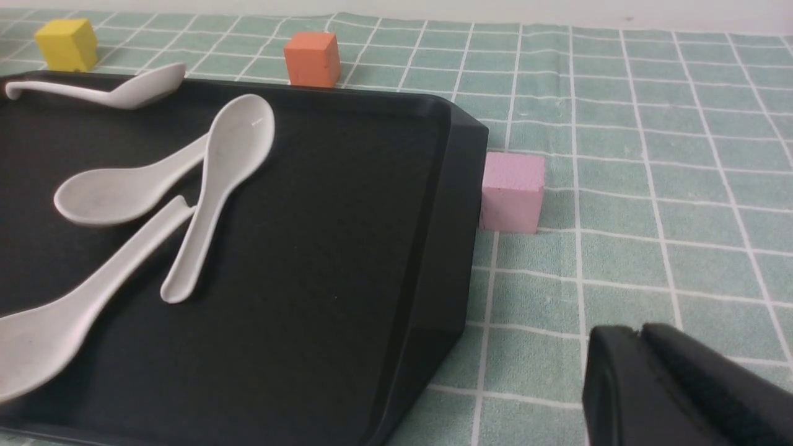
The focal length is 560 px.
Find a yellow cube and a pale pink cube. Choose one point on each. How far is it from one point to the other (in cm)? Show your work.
Yellow cube: pixel (67, 43), depth ≈ 48.4 cm
Pale pink cube: pixel (512, 191), depth ≈ 31.8 cm
Gap across the image ≈ 37.5 cm
Depth gap = 48.4 − 31.8 = 16.6 cm
Total distance = √(gap across the image² + depth gap²) = √(37.5² + 16.6²) = 41.0 cm
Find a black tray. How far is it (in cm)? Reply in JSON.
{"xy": [347, 261], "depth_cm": 32.0}
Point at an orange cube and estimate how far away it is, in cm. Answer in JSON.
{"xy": [311, 59], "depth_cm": 44.6}
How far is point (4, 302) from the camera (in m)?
0.307
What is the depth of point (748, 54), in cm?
49.4
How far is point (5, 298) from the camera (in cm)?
30.9
